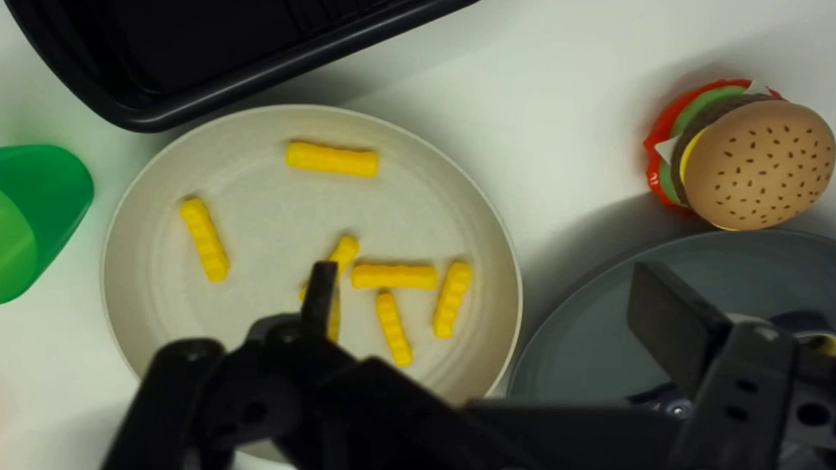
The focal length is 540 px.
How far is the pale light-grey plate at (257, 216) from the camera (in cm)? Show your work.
Actual size ≈ 24.0 cm
Edge pixels: (109, 229), (516, 265)
Apparent size = √((516 - 109)² + (265 - 229)²) = 409 px
Depth = focal length · actual size / apparent size = 540 · 24.0 / 409 = 31.7 cm
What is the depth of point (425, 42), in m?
0.297
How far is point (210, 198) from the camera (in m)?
0.332
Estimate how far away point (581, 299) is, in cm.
33.8
